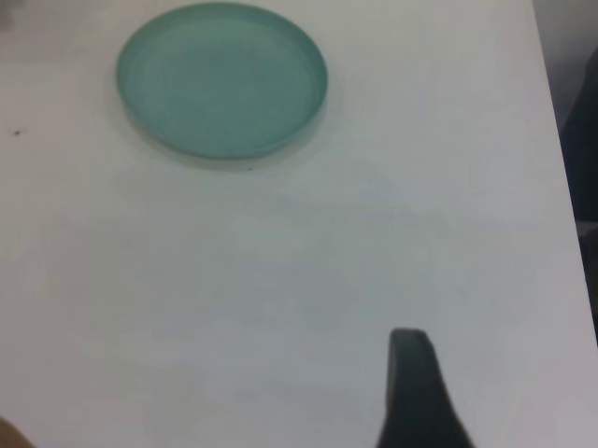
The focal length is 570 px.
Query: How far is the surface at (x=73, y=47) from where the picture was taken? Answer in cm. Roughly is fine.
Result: 59
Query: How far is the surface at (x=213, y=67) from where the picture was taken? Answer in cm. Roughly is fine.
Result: 58
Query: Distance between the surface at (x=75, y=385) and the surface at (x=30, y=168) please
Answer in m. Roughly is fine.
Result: 0.21
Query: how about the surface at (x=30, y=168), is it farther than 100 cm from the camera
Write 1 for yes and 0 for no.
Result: 0
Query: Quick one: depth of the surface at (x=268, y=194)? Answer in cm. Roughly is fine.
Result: 52
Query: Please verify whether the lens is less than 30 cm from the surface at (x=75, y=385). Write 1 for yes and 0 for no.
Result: 0
